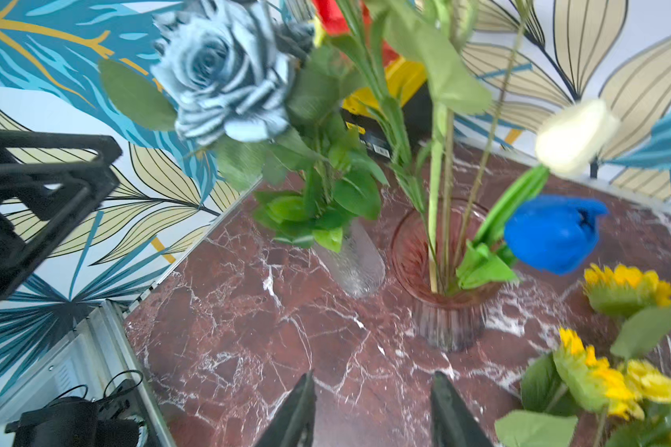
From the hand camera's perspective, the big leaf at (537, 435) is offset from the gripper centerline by nine inches down.
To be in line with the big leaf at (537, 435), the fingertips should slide seven inches to the right.
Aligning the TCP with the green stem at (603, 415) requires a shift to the right.
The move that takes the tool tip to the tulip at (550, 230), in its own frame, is three inches to the right, one inch up and two inches forward.
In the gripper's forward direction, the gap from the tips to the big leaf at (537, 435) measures four inches.
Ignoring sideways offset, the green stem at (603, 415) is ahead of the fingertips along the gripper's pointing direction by four inches.
